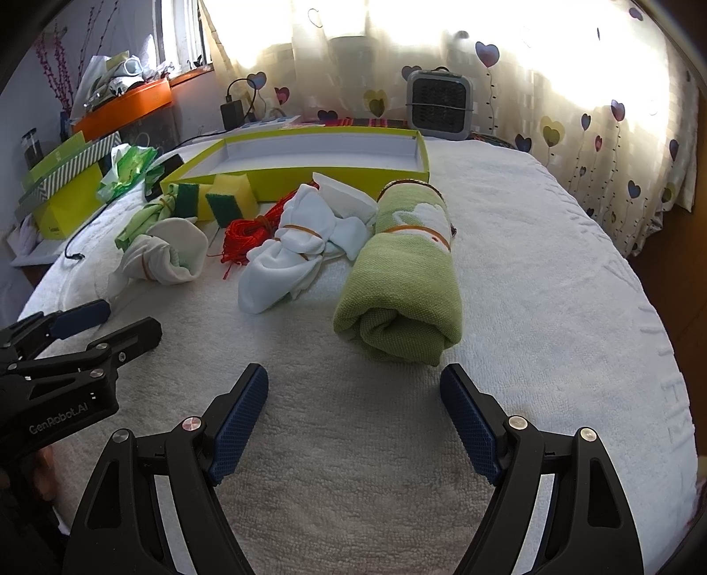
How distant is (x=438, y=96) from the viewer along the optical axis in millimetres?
356

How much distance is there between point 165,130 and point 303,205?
2.344ft

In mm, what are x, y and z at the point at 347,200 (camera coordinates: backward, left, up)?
(-155, 3, 57)

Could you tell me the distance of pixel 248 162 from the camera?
0.313 meters

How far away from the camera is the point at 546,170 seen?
320 mm

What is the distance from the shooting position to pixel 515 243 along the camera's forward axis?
18.6 cm

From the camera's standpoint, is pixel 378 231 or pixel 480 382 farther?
pixel 378 231

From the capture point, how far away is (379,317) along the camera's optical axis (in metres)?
0.104

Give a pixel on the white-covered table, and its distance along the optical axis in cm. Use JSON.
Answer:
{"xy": [553, 310], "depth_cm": 14.0}

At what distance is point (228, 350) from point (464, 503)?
0.134 meters

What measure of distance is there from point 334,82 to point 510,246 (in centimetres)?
53.1

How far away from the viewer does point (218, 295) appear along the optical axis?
0.159 m

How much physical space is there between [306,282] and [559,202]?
1.031 ft

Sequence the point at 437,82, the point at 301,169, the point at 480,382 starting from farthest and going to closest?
the point at 437,82 → the point at 301,169 → the point at 480,382

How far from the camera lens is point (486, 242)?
0.185 metres

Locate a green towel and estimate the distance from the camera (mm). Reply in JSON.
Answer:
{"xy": [404, 283], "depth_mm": 104}

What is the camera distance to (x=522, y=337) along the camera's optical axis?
12.9 centimetres

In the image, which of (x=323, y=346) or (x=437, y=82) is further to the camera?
(x=437, y=82)

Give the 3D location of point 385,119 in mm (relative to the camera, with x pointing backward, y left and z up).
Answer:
(-521, -79, 403)
